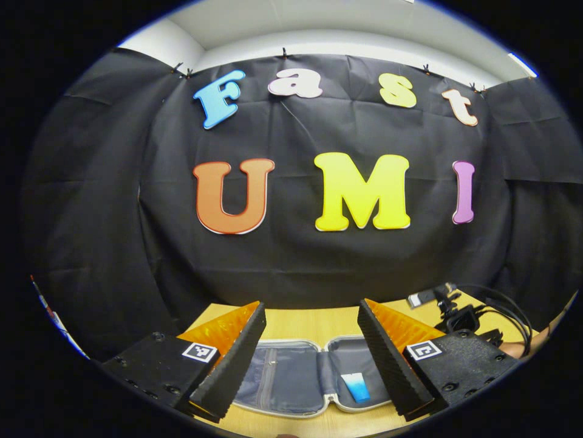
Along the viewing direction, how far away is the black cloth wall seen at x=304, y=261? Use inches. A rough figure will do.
25 in
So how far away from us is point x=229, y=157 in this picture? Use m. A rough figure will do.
0.64 m
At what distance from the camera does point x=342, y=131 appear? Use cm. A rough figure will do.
60 cm
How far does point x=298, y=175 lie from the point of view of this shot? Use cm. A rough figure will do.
62 cm
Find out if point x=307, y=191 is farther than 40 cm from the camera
yep
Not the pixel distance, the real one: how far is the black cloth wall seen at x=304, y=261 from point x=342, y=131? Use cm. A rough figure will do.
54 cm
